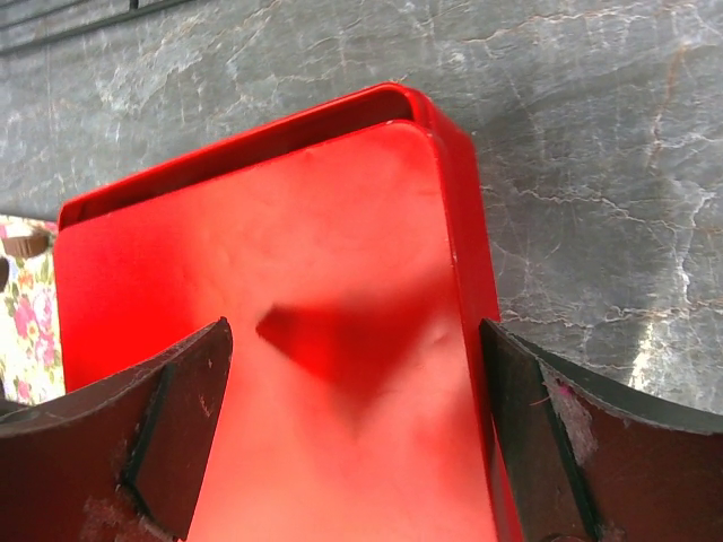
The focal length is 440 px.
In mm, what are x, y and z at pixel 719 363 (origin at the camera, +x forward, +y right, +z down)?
(154, 127, 32)

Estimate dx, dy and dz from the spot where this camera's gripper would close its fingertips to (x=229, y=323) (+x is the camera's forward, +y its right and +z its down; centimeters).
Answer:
(0.9, -4.4, -0.2)

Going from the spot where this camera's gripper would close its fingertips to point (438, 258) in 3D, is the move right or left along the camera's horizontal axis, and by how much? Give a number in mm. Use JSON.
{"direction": "right", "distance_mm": 24}

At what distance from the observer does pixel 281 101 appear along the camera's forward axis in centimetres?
23.4

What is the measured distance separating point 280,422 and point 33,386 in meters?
0.311

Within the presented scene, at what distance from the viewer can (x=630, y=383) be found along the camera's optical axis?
166 mm

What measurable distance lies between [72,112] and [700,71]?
1.217 ft

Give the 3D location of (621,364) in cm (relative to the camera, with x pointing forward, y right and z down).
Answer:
(16.8, 10.0, 3.5)

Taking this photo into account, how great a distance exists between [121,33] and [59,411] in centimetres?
30.0

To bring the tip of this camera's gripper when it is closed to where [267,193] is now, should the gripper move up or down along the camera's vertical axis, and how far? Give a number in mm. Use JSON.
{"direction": "up", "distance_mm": 47}

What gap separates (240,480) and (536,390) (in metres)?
0.113

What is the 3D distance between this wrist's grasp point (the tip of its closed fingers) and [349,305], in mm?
16

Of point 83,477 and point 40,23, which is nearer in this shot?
point 83,477

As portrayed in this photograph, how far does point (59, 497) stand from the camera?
0.065 m

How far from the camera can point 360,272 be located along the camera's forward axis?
0.135 meters

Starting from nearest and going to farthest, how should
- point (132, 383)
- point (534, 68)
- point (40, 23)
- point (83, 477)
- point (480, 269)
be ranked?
1. point (83, 477)
2. point (132, 383)
3. point (480, 269)
4. point (534, 68)
5. point (40, 23)

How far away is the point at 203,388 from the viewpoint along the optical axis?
12.4cm

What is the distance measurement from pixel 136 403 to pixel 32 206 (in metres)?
0.348

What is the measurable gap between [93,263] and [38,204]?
0.686 feet

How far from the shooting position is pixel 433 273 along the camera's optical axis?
125mm

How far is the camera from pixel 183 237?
167 mm

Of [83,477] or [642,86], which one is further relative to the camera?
[642,86]

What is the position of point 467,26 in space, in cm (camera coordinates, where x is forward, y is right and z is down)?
(18.8, 4.6, -10.6)

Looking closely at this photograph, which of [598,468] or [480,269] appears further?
[480,269]

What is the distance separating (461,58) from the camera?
190mm

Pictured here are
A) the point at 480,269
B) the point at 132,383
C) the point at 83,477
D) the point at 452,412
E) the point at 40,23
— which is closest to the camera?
the point at 83,477

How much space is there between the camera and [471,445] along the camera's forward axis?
0.394ft
